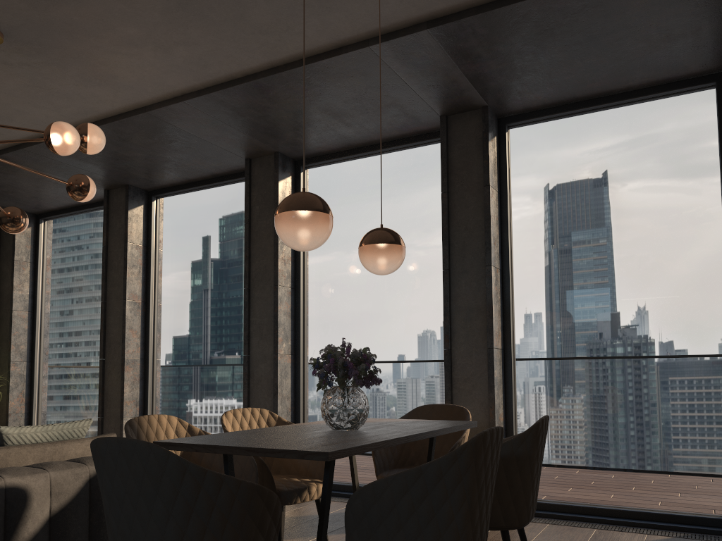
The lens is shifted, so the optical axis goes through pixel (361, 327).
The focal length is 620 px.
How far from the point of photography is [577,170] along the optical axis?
4.57m

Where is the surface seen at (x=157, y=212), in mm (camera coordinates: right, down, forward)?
(-2171, -1230, 6645)

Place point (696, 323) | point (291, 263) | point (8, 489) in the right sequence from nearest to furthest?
point (8, 489), point (696, 323), point (291, 263)

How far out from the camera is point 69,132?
352cm

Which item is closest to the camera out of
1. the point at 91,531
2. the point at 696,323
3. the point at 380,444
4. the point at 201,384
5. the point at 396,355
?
the point at 380,444

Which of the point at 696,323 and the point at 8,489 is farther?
the point at 696,323

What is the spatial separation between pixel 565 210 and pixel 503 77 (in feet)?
3.49

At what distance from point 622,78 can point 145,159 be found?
4.04 metres

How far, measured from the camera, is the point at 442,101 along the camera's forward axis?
4556 mm

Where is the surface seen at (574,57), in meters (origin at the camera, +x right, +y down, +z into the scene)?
(1.35, -1.71, 3.93)

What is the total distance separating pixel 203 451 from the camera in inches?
86.5

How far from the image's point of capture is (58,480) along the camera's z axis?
2909mm

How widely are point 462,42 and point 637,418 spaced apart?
272 cm

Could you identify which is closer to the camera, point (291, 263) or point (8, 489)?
point (8, 489)

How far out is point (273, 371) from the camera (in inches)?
213

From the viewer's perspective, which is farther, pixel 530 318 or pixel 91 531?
pixel 530 318

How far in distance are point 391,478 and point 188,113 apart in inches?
149

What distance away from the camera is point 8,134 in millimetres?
5232

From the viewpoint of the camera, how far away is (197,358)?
20.5 ft

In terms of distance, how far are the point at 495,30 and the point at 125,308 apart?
446 cm

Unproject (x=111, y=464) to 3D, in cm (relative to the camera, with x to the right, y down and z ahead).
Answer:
(-73, 40, 181)

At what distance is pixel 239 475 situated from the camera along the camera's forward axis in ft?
9.52

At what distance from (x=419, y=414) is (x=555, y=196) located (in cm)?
203
